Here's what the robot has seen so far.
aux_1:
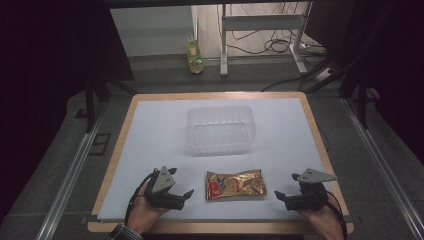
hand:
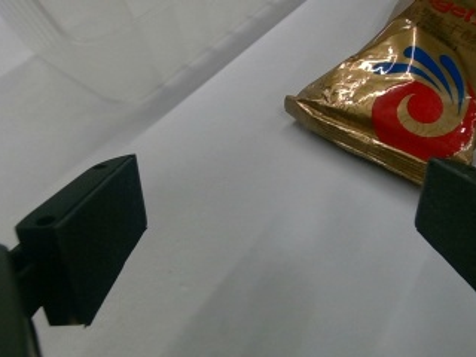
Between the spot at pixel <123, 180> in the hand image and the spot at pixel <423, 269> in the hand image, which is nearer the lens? The spot at pixel <123, 180> in the hand image
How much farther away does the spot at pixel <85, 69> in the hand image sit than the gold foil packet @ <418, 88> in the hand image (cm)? 4.3cm
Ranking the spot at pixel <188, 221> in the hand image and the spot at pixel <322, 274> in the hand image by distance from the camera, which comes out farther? The spot at pixel <188, 221> in the hand image
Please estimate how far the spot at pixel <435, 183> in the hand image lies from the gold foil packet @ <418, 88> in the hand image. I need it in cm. 8.7cm
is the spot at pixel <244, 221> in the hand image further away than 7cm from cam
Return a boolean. True
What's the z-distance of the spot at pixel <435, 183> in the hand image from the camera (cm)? 8.5cm
